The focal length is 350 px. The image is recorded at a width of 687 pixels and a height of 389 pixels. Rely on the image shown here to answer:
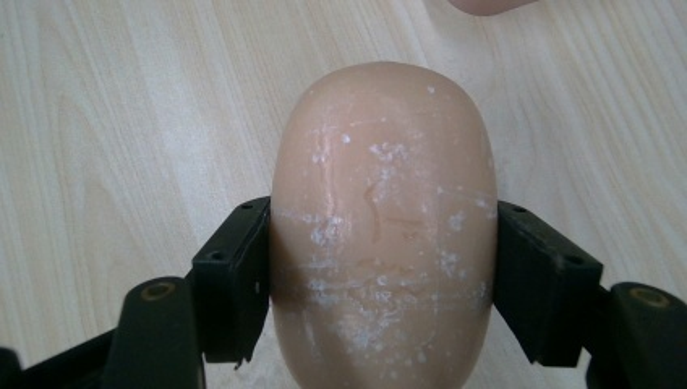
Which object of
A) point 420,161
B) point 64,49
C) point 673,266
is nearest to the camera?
point 420,161

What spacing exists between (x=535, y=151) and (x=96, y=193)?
7.64 inches

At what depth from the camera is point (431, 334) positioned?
0.070 m

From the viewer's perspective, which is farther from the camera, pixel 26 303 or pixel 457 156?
pixel 26 303

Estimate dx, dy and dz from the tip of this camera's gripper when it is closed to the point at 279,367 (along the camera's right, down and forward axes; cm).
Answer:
(-3.5, 6.4, 3.4)

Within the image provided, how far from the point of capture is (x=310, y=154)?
0.242 feet

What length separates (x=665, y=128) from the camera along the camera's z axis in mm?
149

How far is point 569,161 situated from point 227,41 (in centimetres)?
16.1

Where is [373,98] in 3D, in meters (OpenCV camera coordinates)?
(0.007, -0.020, 0.073)

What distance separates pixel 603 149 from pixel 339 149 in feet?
0.450

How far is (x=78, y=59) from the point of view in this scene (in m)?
0.163

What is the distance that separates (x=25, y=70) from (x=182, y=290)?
171 millimetres

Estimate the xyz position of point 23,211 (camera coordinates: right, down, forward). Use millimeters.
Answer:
(-143, 7, 156)

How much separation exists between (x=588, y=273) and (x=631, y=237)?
11.1 centimetres

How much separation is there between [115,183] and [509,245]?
0.160 meters

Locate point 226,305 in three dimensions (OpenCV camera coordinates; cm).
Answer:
(-2.2, 2.1, 6.6)

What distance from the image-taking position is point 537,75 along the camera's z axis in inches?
6.06

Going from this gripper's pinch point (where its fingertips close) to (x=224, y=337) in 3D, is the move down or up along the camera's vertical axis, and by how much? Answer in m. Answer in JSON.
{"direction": "down", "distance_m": 0.020}

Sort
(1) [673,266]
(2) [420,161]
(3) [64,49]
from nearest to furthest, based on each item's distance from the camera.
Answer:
(2) [420,161]
(1) [673,266]
(3) [64,49]

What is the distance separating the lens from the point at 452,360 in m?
0.073

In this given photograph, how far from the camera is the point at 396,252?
0.223 feet

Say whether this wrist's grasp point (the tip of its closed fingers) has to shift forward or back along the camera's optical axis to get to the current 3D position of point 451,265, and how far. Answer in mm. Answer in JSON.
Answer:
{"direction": "back", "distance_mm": 41}

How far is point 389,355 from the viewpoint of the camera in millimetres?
68

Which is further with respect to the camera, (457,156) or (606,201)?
(606,201)

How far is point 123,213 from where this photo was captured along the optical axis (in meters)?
0.155

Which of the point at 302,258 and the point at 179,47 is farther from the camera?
the point at 179,47

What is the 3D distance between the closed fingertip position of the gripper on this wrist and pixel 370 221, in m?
0.044
